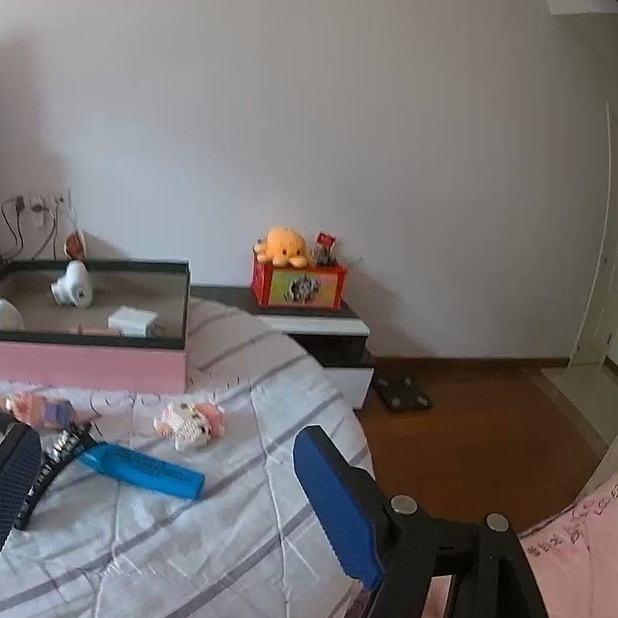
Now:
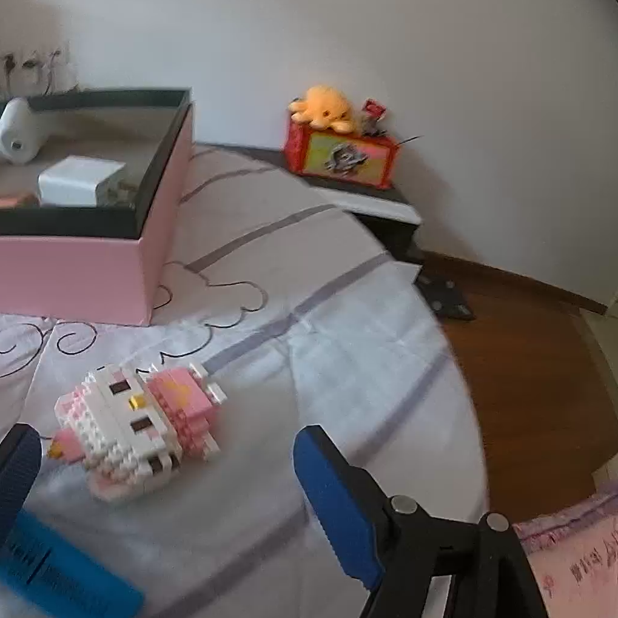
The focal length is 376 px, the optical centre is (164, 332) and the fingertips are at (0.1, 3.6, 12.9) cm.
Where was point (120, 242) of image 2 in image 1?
[175, 352]
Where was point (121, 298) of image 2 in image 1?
[173, 379]
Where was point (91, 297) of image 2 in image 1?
[155, 380]
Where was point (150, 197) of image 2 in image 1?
[185, 334]
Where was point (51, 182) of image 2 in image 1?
[117, 322]
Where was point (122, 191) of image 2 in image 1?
[157, 329]
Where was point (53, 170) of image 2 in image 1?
[116, 314]
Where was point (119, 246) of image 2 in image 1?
[174, 353]
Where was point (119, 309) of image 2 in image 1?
[170, 386]
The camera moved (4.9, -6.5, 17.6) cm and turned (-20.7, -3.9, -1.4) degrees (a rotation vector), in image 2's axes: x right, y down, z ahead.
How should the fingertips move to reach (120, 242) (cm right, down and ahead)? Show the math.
In image 1: (175, 352)
Lens distortion: small
Corrected for the turn = (175, 352) rotated by (20.7, 3.9, 1.4) degrees = (203, 213)
Disparity in x = 203 - 120 = 83 px
Pixels from centre = 203 - 164 = 39 px
Depth = (focal length × move right - pixels from centre × move ahead) / disparity = (376 × 4.9 - 39 × 17.6) / 83 = (1842.4 - 686.4) / 83 = 1156 / 83 = 13.9 cm
Right of the camera = (x - centre x) × depth / focal length = (120 - 164) × 13.9 / 376 = -1.6 cm
Down from the camera = (y - centre y) × depth / focal length = (242 - 332) × 13.9 / 376 = -3.3 cm
Offset = (right, down, depth) - fingertips = (-1.6, -3.3, 13.9) - (0.1, 3.6, 12.9) = (-1.7, -6.9, 1.0) cm
If I closed now, would that point be between the fingertips? no
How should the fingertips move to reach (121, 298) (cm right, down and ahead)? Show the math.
In image 1: (173, 379)
Lens distortion: small
Corrected for the turn = (173, 379) rotated by (20.7, 3.9, 1.4) degrees = (200, 242)
Disparity in x = 200 - 121 = 79 px
Pixels from centre = 200 - 164 = 36 px
Depth = (focal length × move right - pixels from centre × move ahead) / disparity = (376 × 4.9 - 36 × 17.6) / 79 = (1842.4 - 633.6) / 79 = 1208.8 / 79 = 15.3 cm
Right of the camera = (x - centre x) × depth / focal length = (121 - 164) × 15.3 / 376 = -1.7 cm
Down from the camera = (y - centre y) × depth / focal length = (298 - 332) × 15.3 / 376 = -1.4 cm
Offset = (right, down, depth) - fingertips = (-1.7, -1.4, 15.3) - (0.1, 3.6, 12.9) = (-1.8, -5.0, 2.4) cm
If I closed now, would that point be between the fingertips? no
